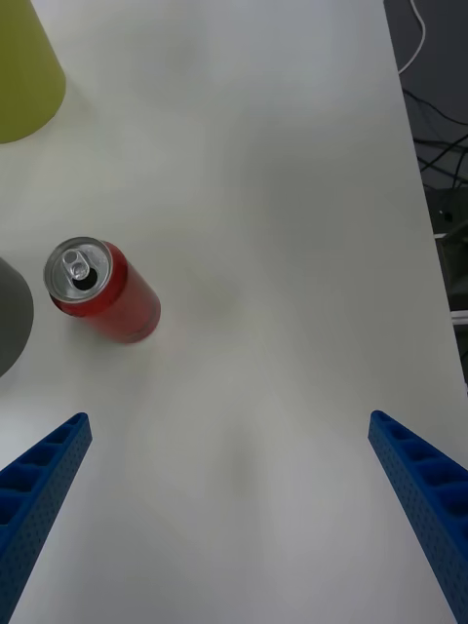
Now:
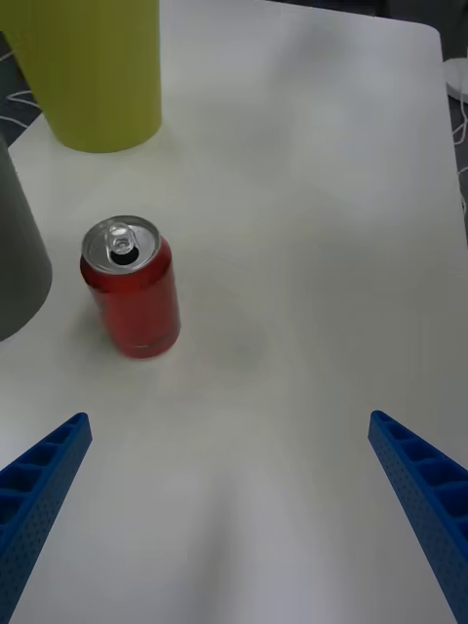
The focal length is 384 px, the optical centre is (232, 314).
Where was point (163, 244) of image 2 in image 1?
[114, 254]
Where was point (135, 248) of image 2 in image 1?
[91, 269]
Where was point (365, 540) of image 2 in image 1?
[360, 431]
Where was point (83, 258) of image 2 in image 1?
[51, 295]
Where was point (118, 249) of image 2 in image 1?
[77, 275]
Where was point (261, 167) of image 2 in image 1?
[184, 102]
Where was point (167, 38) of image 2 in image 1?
out of view
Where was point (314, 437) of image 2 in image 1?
[301, 362]
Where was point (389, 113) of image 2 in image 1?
out of view
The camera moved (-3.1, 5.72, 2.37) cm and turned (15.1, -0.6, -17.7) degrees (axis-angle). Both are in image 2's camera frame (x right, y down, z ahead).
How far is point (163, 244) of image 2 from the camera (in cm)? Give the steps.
Match in image 1: (114, 254)
Lens distortion: small
Without the rotation = (114, 254) rotated by (-15.1, 0.6, 17.7) degrees = (128, 322)
Parallax in y = 322 - 244 = 78 px
Pixels from centre = 322 - 314 = 8 px
Depth = (focal length * move down - pixels from centre * move ahead) / parallax = (384 * 5.72 - 8 * 2.37) / 78 = (2196.48 - 18.96) / 78 = 2177.52 / 78 = 27.9 cm
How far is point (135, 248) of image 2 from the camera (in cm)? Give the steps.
Match in image 1: (91, 269)
Lens distortion: small
Without the rotation = (91, 269) rotated by (-15.1, 0.6, 17.7) degrees = (102, 329)
Parallax in y = 329 - 248 = 81 px
Pixels from centre = 329 - 314 = 15 px
Depth = (focal length * move down - pixels from centre * move ahead) / parallax = (384 * 5.72 - 15 * 2.37) / 81 = (2196.48 - 35.55) / 81 = 2160.93 / 81 = 26.7 cm
